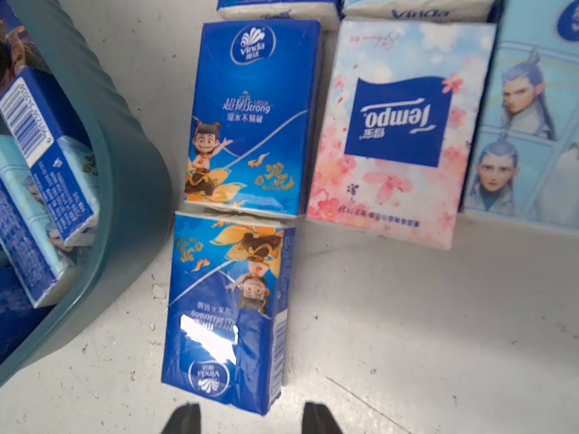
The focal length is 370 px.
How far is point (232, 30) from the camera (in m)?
0.15
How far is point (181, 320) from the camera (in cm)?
16.1
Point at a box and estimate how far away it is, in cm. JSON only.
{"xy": [233, 254], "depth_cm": 15.2}
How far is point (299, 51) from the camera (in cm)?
14.5
